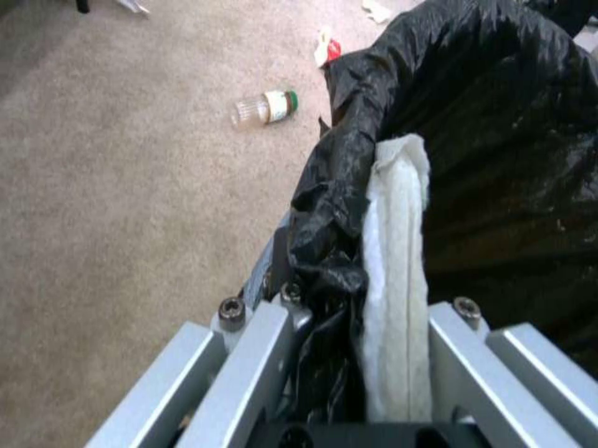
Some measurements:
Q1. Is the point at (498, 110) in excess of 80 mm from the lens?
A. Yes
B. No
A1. A

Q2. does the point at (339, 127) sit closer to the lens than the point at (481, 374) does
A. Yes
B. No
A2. B

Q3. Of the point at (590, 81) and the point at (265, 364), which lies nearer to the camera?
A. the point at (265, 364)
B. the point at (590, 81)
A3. A

